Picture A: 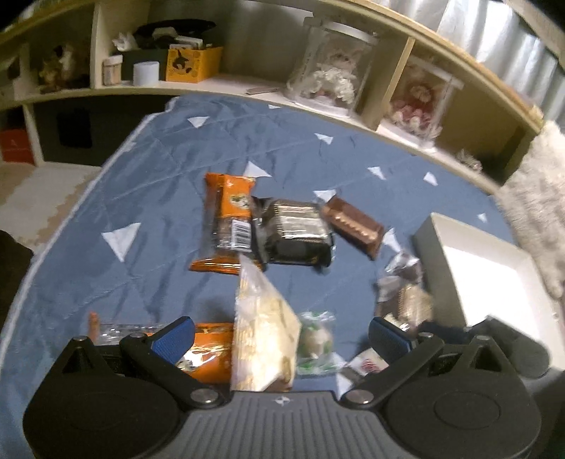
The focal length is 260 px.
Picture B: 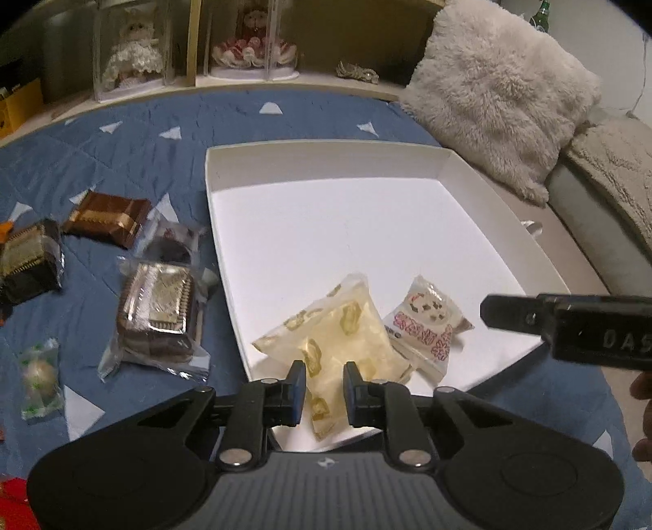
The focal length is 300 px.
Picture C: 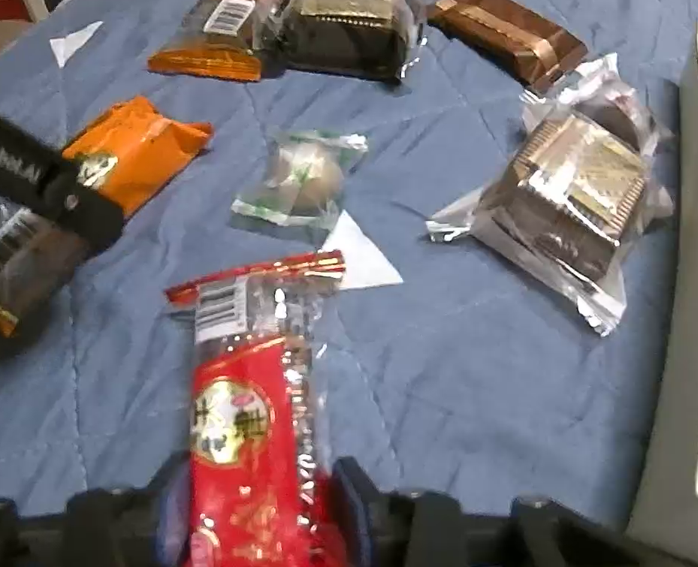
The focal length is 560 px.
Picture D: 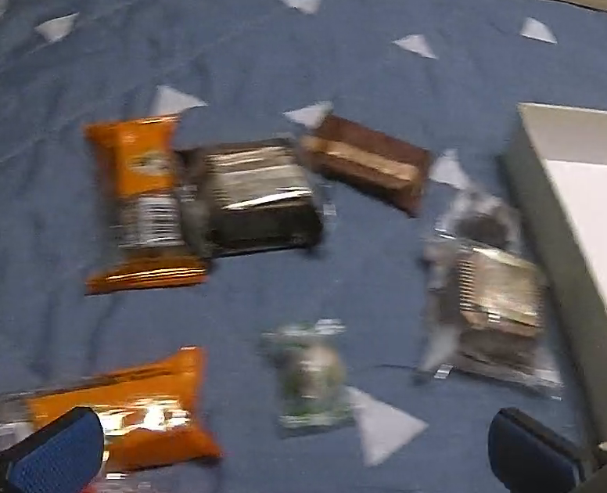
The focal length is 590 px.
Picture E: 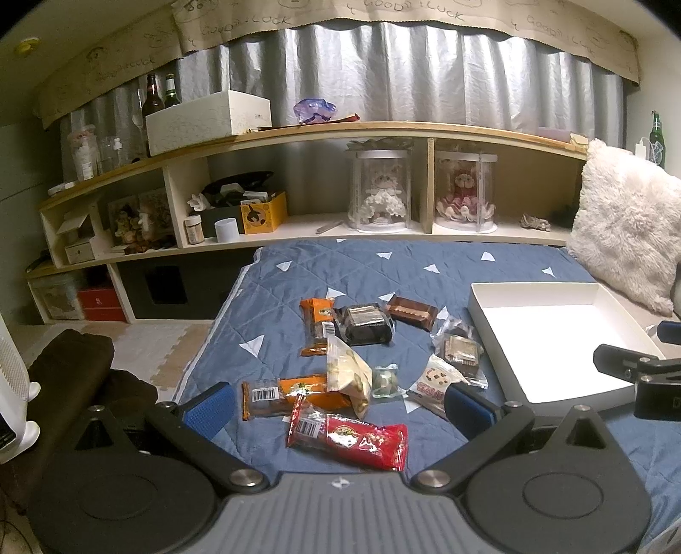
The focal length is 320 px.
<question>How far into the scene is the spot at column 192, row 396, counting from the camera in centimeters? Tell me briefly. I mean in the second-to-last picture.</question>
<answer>That's 25.9 cm.</answer>
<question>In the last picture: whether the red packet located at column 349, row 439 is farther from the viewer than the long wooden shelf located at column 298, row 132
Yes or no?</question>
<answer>No.</answer>
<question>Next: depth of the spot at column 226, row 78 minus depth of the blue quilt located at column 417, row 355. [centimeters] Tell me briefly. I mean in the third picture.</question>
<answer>The spot at column 226, row 78 is 8.7 cm farther back.</answer>
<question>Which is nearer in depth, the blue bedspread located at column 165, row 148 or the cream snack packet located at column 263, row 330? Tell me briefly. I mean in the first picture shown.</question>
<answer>The closer one is the cream snack packet.</answer>
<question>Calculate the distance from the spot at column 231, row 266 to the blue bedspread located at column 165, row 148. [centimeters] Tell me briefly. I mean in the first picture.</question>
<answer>I get 20.9 cm.</answer>
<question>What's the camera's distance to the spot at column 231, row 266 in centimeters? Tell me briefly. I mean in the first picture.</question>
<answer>Roughly 23.0 cm.</answer>
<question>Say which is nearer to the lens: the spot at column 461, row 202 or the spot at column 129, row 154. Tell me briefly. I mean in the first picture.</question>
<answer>That would be the spot at column 129, row 154.</answer>
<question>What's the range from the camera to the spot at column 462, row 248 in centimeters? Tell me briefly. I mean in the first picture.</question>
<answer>I'd estimate 36.5 cm.</answer>
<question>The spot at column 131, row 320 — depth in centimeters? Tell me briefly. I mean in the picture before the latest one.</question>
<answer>Estimated at 29.1 cm.</answer>
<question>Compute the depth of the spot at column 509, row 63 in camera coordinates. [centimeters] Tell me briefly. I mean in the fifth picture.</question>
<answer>It's roughly 71.6 cm from the lens.</answer>
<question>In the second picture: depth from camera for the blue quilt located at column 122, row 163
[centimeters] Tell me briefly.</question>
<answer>It's roughly 27.2 cm from the lens.</answer>
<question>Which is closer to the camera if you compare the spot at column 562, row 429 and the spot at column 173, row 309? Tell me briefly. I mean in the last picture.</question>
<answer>the spot at column 562, row 429</answer>
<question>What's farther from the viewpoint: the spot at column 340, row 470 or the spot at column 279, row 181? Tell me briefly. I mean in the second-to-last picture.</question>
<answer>That's the spot at column 279, row 181.</answer>
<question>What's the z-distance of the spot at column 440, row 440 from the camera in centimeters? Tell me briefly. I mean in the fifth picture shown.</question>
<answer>Close to 32.8 cm.</answer>
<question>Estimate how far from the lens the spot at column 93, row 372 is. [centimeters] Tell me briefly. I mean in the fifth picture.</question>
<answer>Approximately 46.2 cm.</answer>
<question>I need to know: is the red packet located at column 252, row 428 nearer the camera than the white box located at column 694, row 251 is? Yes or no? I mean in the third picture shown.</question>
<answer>Yes.</answer>
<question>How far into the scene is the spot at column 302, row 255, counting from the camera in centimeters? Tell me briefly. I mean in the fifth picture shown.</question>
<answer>It's roughly 70.4 cm from the lens.</answer>
